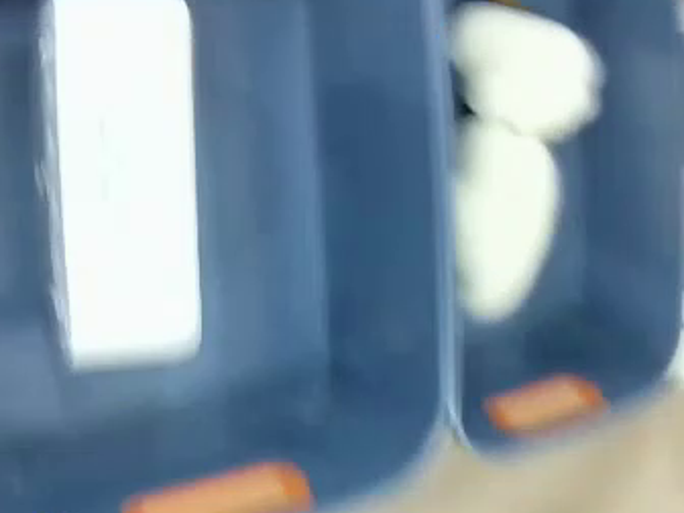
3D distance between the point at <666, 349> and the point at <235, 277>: 11 in.
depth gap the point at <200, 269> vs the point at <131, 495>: 2 in.
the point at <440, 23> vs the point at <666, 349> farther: The point at <666, 349>.
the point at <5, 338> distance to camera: 11 in.
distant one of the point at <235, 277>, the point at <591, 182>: The point at <591, 182>.
